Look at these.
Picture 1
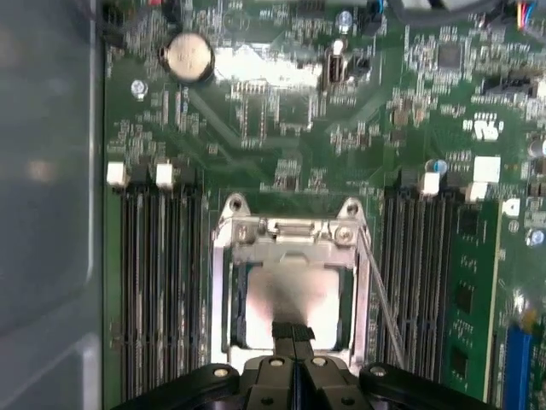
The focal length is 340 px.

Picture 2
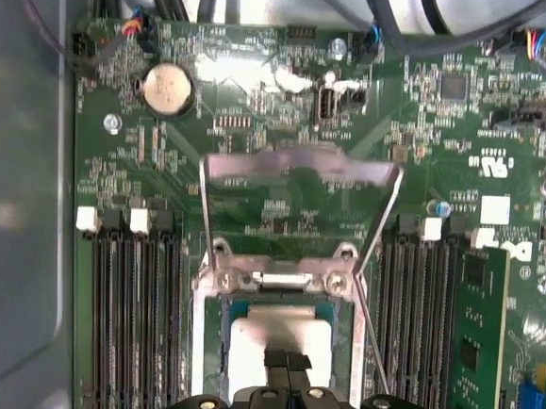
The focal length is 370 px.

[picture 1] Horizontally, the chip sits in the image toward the right.
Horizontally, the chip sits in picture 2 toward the right.
